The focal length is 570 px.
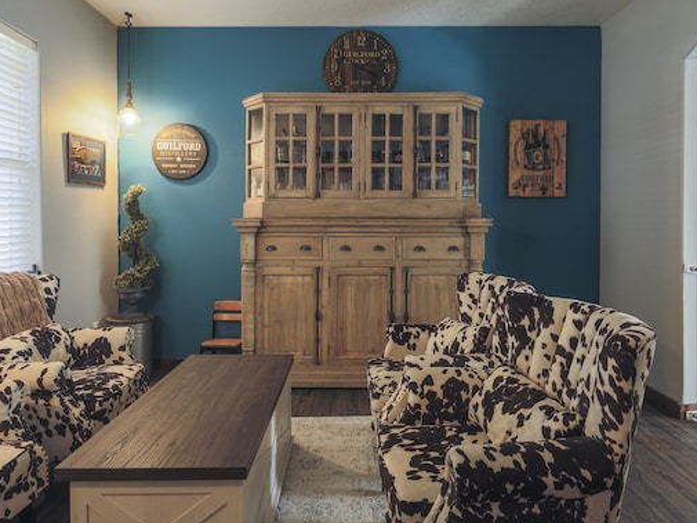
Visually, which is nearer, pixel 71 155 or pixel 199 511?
pixel 199 511

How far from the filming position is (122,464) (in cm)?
167

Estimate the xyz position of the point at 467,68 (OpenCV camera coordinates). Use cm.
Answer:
(101, -163, 477)

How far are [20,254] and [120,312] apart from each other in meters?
1.11

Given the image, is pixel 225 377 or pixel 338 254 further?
pixel 338 254

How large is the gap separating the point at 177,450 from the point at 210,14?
380 centimetres

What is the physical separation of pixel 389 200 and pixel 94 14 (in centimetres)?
269

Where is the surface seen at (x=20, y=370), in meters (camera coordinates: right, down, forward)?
(-1.43, 0.48, 2.52)

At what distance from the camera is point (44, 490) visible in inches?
92.8

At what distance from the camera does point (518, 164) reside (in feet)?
15.7

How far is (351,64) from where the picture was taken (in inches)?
187

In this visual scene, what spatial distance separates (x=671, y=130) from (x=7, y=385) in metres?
3.94

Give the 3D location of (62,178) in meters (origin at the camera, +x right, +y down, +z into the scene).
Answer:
(-2.00, -0.58, 4.06)

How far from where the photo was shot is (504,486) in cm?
141

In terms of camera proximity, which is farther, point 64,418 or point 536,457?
point 64,418

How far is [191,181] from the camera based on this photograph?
488cm

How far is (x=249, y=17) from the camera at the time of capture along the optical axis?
460 centimetres

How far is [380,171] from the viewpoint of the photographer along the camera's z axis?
4.37 m

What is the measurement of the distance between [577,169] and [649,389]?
1.93m

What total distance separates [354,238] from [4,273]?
7.26 ft

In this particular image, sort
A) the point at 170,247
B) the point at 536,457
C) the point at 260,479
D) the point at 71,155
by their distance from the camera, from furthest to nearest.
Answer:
the point at 170,247 → the point at 71,155 → the point at 260,479 → the point at 536,457

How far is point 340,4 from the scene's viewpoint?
4.32 metres

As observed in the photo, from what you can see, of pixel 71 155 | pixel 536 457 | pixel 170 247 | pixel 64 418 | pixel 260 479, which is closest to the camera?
pixel 536 457
